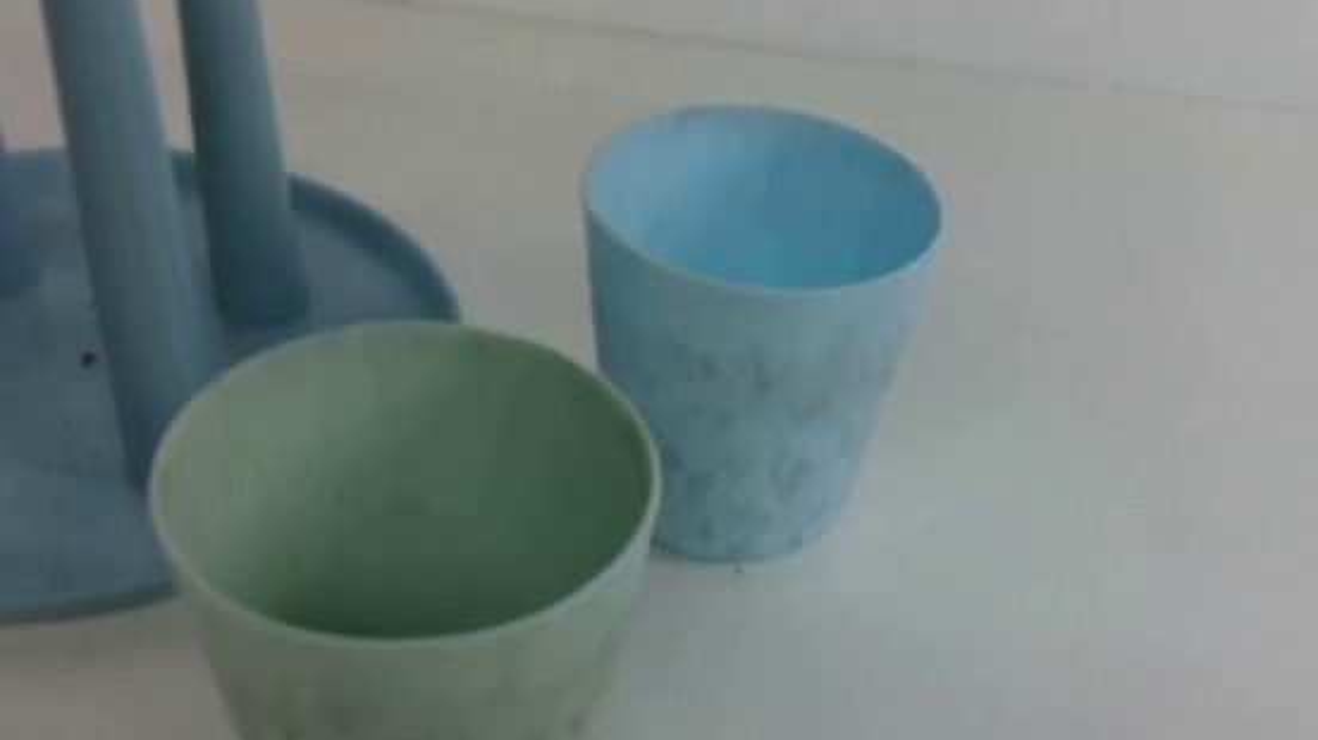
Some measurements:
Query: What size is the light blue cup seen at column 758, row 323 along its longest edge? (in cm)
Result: 10.6 centimeters.
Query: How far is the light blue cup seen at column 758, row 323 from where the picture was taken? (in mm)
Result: 287 millimeters.
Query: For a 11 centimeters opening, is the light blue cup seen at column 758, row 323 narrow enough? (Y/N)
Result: Y.
